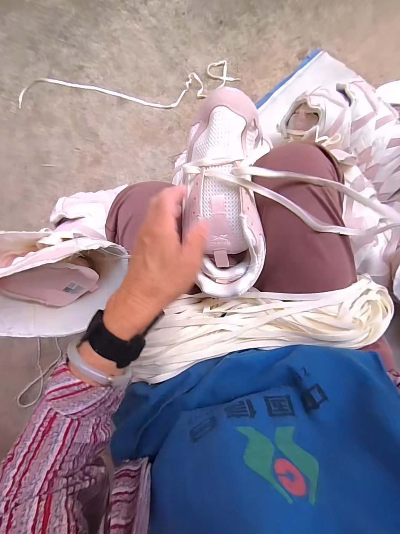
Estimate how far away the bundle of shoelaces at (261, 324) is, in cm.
35.0
